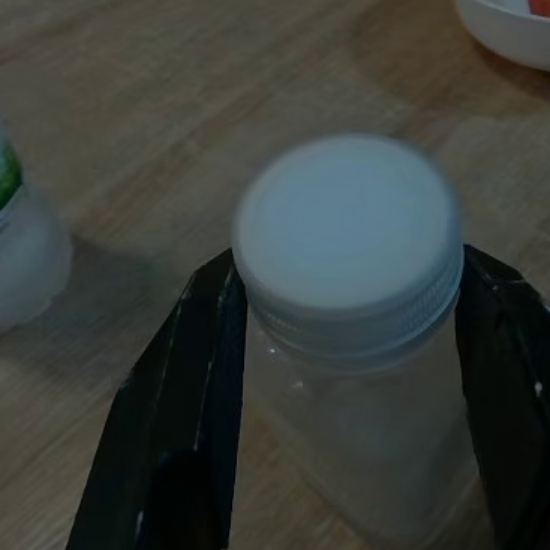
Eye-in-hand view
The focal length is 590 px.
15 mm of clearance, enough for the white cap? Return a boolean.
false
